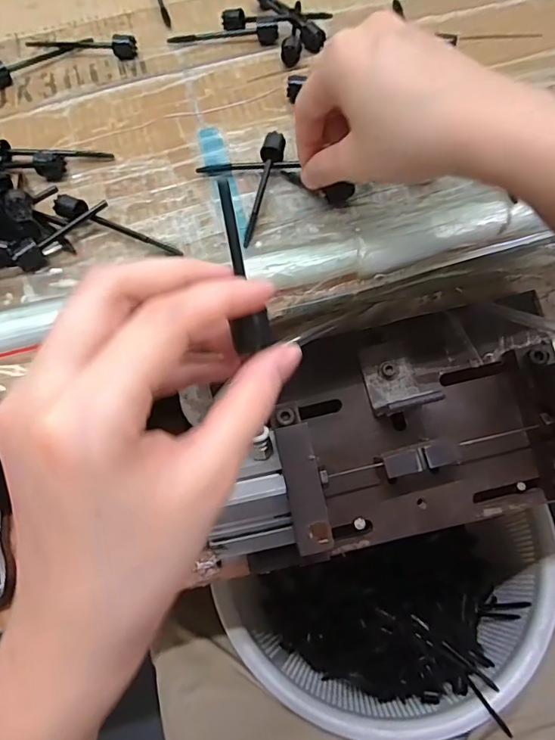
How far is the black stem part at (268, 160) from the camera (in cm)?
30.7
